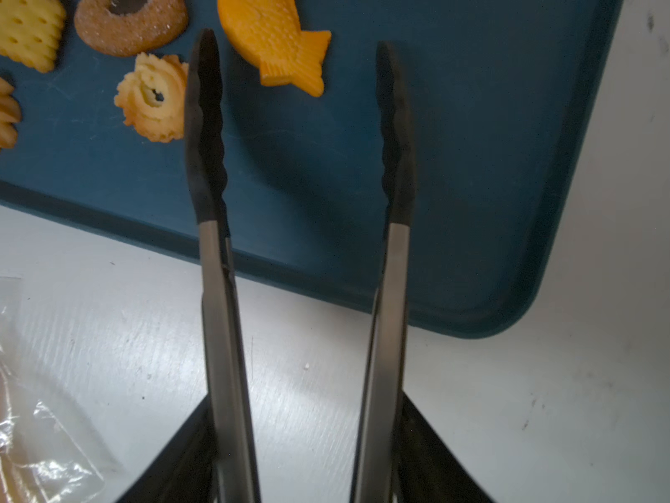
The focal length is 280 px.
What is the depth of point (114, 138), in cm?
15.0
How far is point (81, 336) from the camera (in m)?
0.157
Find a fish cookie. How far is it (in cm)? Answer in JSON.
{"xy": [274, 43], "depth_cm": 13.6}
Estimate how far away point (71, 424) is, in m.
0.159
